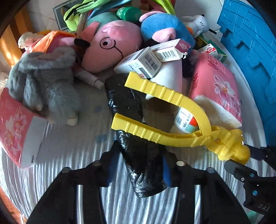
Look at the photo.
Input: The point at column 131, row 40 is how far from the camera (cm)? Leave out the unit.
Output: 14.3
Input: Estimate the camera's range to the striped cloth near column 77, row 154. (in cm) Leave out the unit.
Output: 11.2
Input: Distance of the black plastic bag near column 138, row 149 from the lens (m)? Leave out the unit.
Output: 0.096
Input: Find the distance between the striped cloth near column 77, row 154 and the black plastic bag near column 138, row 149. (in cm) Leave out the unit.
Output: 7.9
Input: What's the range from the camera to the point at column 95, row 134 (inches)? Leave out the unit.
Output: 4.9
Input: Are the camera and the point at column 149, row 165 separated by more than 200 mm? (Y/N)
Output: N.
